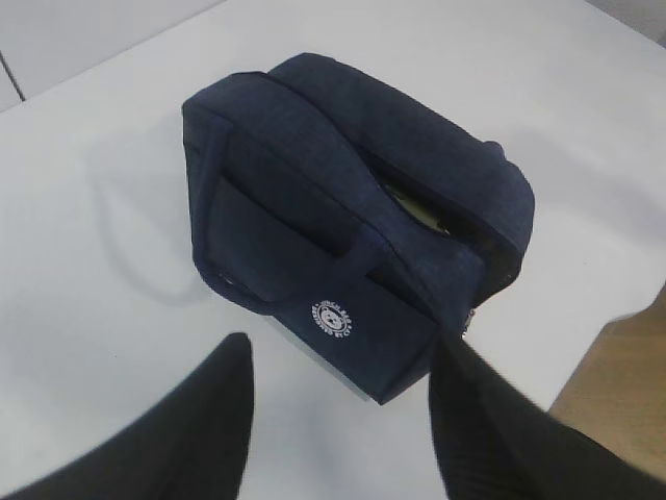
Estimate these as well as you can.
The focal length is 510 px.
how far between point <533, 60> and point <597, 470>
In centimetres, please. approx. 66.9 cm
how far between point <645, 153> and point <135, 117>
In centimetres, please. approx. 56.4 cm
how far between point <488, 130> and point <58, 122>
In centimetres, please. approx. 45.4 cm
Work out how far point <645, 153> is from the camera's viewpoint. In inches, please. approx. 23.2 in
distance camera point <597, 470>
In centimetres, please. approx. 6.8 cm
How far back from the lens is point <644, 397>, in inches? approx. 45.7 in
